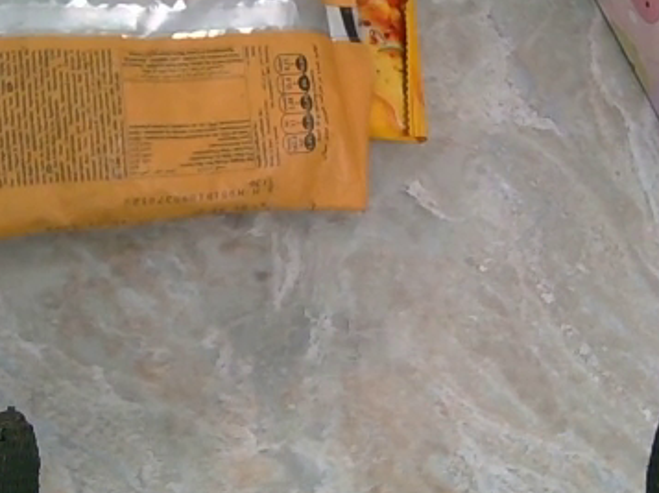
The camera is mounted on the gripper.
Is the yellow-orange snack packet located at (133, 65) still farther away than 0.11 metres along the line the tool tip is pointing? yes
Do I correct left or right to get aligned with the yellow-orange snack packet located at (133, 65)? left
